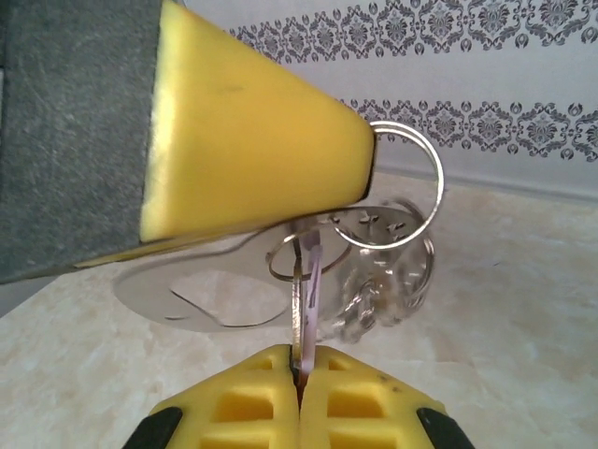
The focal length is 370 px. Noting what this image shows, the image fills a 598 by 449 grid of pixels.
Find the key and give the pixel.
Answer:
(315, 281)

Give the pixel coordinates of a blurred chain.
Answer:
(369,304)

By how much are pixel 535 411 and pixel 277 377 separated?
299 millimetres

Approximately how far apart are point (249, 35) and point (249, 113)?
2.245 ft

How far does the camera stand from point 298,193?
0.06 meters

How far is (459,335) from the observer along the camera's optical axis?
13.60 inches

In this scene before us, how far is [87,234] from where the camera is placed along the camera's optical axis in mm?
57

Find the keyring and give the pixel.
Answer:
(299, 266)

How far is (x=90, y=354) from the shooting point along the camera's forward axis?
46.4 centimetres

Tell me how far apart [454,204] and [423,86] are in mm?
167

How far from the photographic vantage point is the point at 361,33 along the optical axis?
20.25 inches

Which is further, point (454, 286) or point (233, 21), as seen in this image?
point (233, 21)

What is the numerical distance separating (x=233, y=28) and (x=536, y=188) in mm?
566

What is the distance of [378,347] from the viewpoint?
14.17 inches

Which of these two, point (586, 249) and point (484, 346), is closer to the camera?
point (484, 346)

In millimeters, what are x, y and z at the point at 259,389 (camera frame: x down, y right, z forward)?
(31, -8, 71)

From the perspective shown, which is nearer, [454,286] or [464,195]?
[454,286]

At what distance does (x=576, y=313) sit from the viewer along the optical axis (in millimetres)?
329

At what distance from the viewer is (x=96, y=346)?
1.550ft

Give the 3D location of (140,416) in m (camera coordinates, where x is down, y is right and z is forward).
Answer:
(0.193, -0.163, 0.374)
